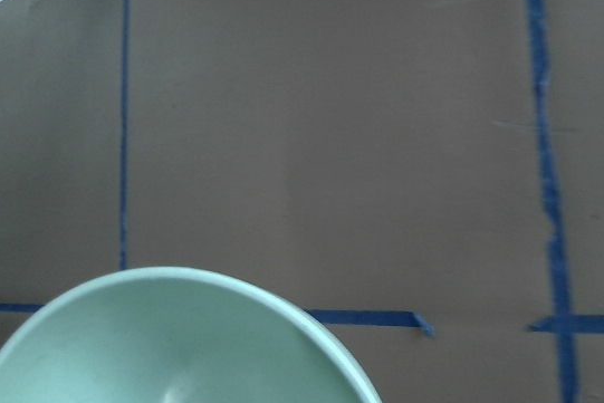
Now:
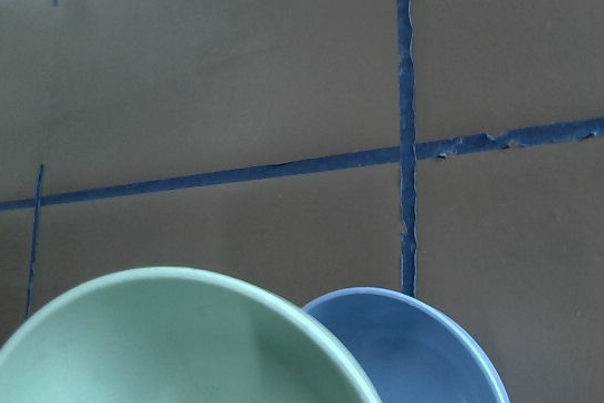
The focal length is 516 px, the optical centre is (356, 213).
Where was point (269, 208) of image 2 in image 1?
hidden
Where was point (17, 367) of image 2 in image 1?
moved
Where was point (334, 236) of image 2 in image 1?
hidden
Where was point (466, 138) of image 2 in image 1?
hidden
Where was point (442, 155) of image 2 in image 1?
hidden
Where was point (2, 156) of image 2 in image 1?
out of view
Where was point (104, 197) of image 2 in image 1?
hidden
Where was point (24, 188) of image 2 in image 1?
[2, 292]
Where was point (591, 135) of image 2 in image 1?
hidden
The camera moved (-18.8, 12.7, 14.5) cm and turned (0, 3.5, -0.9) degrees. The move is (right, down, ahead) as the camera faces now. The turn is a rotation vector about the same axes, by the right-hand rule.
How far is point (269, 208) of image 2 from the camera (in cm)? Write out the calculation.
Same point in image 1: hidden, so can't triangulate
Depth by eye ≈ 35.6 cm
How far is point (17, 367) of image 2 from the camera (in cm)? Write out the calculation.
Same point in image 1: it moved, so can't triangulate
Depth by eye ≈ 17.0 cm
